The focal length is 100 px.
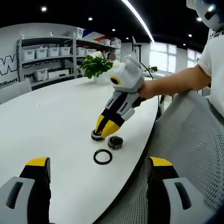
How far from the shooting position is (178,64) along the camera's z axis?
4.116m

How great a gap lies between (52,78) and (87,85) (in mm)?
1675

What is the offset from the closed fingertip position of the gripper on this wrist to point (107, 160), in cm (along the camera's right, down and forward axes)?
(-0.2, 5.6, 10.4)

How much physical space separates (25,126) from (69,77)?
8.941 ft

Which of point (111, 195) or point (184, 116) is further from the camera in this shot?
point (184, 116)

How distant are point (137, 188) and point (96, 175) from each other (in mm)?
96

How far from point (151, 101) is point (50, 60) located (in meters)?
2.703

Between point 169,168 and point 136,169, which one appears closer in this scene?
point 169,168

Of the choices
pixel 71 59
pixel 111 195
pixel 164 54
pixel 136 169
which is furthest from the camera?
pixel 164 54

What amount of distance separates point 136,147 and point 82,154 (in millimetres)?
148

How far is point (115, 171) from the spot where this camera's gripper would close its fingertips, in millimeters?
107

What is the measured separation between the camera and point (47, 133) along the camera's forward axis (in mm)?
282

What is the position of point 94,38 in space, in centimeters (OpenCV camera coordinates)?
(-65.9, -304.8, 321.6)

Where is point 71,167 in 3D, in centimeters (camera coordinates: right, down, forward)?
(-9.0, 12.8, 18.8)

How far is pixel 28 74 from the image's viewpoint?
1664 mm

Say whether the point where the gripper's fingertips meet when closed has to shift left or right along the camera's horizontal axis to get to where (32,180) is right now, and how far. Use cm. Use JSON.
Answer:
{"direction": "left", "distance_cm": 5.3}

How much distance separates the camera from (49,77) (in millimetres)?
2010

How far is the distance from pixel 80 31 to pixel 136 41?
395.7cm

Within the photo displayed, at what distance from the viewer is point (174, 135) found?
9.10 inches

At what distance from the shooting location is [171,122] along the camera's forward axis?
27.9cm

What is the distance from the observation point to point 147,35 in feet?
12.741

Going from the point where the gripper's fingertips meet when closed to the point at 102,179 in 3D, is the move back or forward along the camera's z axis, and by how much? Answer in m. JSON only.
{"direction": "forward", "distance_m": 0.056}

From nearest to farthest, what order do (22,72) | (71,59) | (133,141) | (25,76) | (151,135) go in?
1. (133,141)
2. (151,135)
3. (22,72)
4. (25,76)
5. (71,59)

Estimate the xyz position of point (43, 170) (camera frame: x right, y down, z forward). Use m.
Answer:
(-0.062, 0.055, 0.063)

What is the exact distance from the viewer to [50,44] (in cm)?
187.6

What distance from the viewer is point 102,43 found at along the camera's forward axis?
305.1 cm

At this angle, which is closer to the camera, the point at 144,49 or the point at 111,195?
the point at 111,195
